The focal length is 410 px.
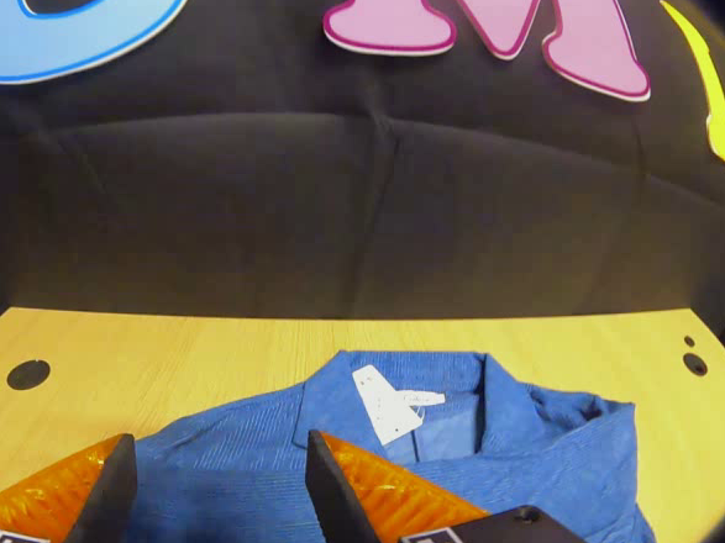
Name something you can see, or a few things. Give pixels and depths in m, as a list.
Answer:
- wooden table (117, 369): 0.339 m
- white tag (389, 406): 0.339 m
- blue shirt (266, 530): 0.203 m

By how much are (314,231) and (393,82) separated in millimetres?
187

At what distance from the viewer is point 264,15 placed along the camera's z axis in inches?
10.66

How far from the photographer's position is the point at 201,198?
0.358 meters

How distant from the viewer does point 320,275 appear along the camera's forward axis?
1.429 feet

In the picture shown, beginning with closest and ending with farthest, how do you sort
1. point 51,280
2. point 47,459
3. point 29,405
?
point 47,459
point 29,405
point 51,280

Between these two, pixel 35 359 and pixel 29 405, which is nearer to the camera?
pixel 29 405

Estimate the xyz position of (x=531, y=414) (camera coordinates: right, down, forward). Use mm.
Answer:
(172, 141, 331)

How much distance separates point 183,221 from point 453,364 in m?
0.322

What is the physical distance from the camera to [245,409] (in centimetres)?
31.4

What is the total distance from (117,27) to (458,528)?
41.9 centimetres

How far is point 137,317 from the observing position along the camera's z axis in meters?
0.428

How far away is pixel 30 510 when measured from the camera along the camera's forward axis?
0.059 m

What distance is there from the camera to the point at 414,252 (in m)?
0.429

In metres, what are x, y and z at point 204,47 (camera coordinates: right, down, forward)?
(-0.115, -0.226, 0.276)

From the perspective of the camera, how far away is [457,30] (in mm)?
295

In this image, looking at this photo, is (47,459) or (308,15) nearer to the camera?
(47,459)

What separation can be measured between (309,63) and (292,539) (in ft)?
1.355
